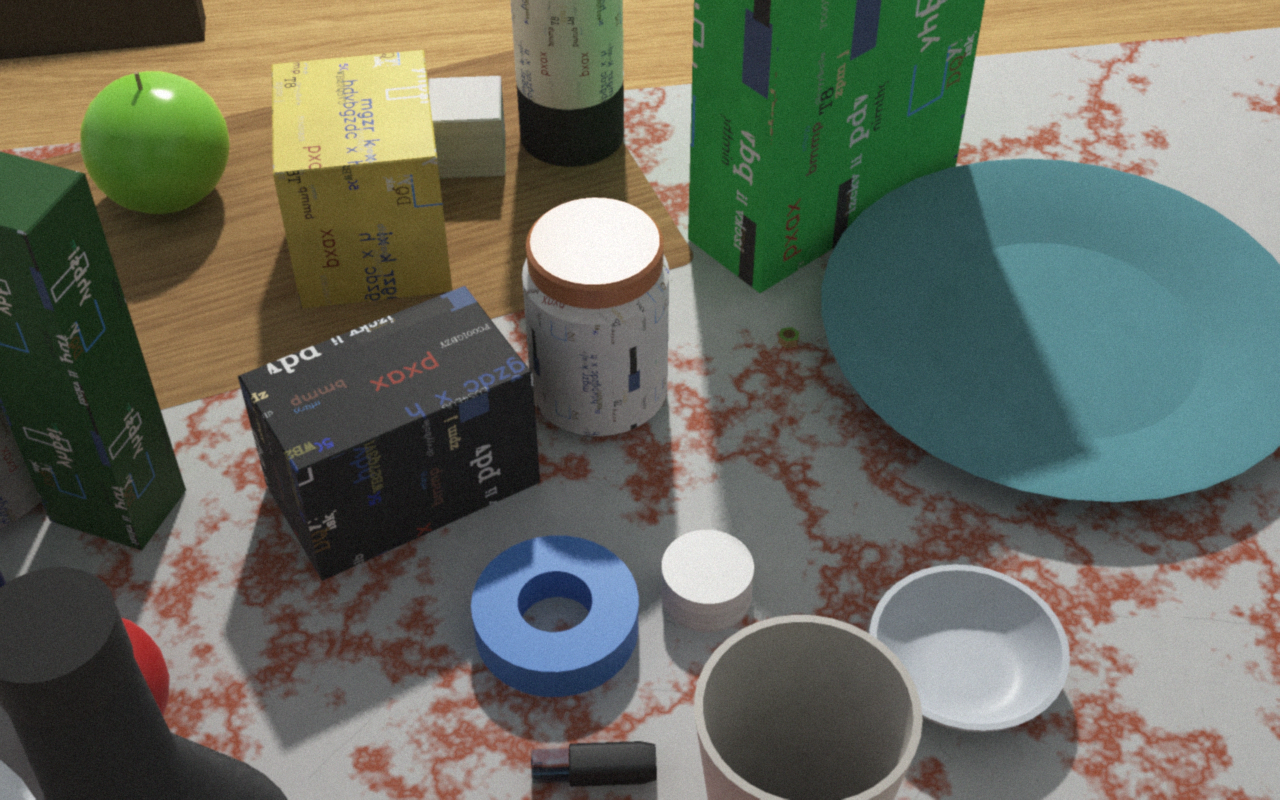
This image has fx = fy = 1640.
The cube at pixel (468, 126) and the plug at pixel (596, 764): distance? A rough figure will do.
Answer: 39 centimeters
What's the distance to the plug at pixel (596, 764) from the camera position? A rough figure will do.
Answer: 65 centimeters
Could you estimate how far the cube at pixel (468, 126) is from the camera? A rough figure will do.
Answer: 89 centimeters
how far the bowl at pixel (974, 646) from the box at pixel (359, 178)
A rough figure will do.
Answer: 36 centimeters
